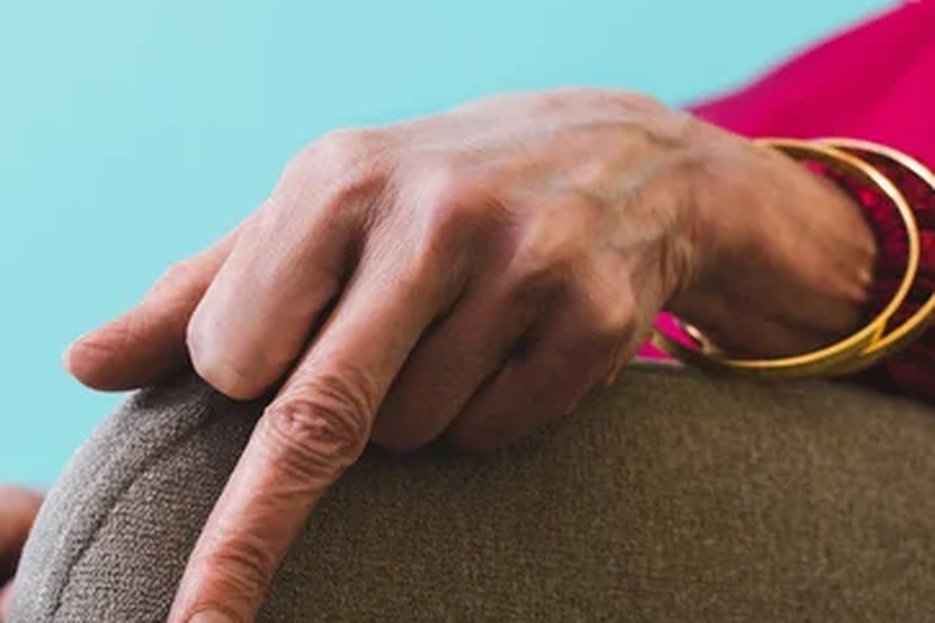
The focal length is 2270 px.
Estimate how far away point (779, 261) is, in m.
0.500
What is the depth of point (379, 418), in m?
0.439
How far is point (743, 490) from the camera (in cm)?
46.3
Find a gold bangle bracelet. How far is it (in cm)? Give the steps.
Location: (840, 348)
Edge pixels: (750, 377), (892, 184)
Size in pixels = √((892 − 750)² + (377 − 184)²) = 240 px
Actual size ≈ 5.3 cm
Depth = focal length × actual size ÷ size in pixels = 2270 × 5.3 ÷ 240 = 50.1 cm
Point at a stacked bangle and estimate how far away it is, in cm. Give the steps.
Location: (892, 243)
Edge pixels: (758, 377), (933, 173)
Size in pixels = √((933 − 758)² + (377 − 173)²) = 269 px
Actual size ≈ 6.1 cm
Depth = focal length × actual size ÷ size in pixels = 2270 × 6.1 ÷ 269 = 51.5 cm
